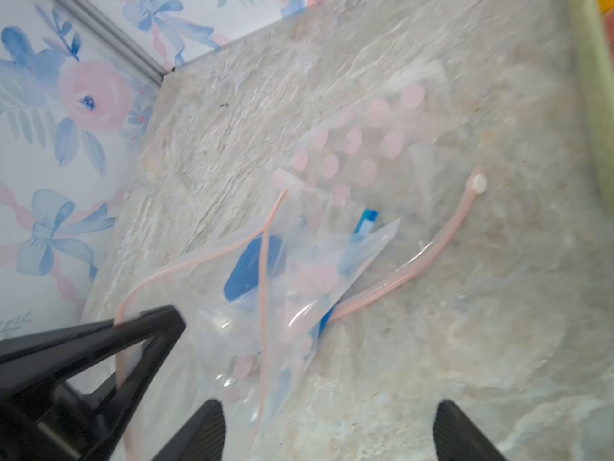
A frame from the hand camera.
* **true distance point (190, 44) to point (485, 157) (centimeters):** 64
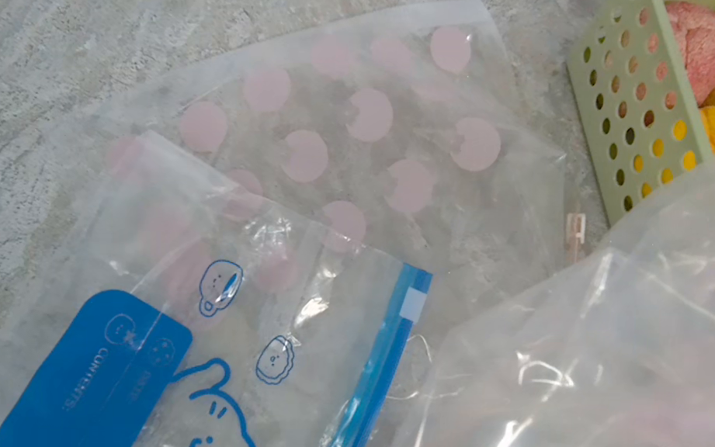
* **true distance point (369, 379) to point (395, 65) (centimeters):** 17
